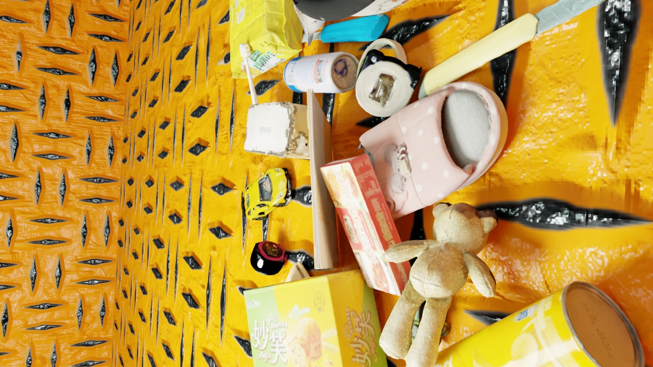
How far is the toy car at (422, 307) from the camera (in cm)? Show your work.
Edge pixels: (412, 259), (413, 340)
Physical size ≈ 8.1 cm
Apparent size = √((413 - 412)² + (340 - 259)²) = 81 px
Focal length ≈ 470 px
Distance from the camera = focal length · physical size / apparent size = 470 · 8.1 / 81 = 47.0 cm
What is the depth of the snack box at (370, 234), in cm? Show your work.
Edge pixels: (344, 159), (398, 295)
Physical size ≈ 16.1 cm
Apparent size = √((398 - 344)² + (295 - 159)²) = 146 px
Distance from the camera = focal length · physical size / apparent size = 470 · 16.1 / 146 = 51.8 cm
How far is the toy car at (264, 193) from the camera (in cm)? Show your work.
Edge pixels: (242, 208), (290, 179)
Physical size ≈ 9.7 cm
Apparent size = √((290 - 242)² + (208 - 179)²) = 56 px
Distance from the camera = focal length · physical size / apparent size = 470 · 9.7 / 56 = 81.4 cm
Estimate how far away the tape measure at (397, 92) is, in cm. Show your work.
Edge pixels: (396, 58), (372, 115)
Physical size ≈ 6.9 cm
Apparent size = √((396 - 372)² + (115 - 58)²) = 62 px
Distance from the camera = focal length · physical size / apparent size = 470 · 6.9 / 62 = 52.3 cm
